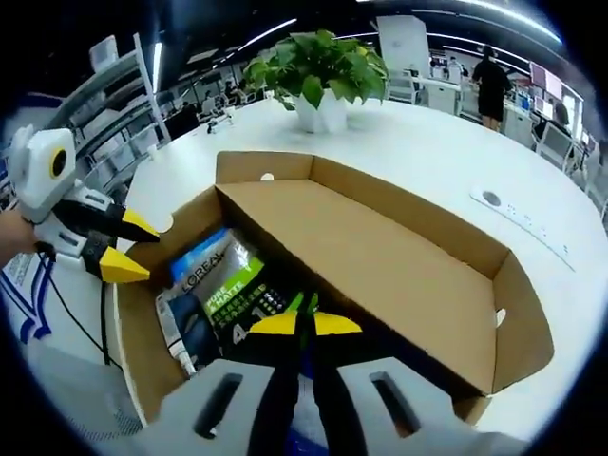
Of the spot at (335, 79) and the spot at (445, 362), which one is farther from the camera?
the spot at (335, 79)
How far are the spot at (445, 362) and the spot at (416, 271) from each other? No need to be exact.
around 0.08 metres
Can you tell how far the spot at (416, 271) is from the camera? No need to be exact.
around 0.13 metres
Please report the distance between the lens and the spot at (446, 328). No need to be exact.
around 0.08 metres
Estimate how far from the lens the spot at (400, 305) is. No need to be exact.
around 0.09 metres
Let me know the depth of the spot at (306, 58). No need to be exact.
around 0.34 metres
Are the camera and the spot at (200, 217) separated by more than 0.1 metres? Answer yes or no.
yes
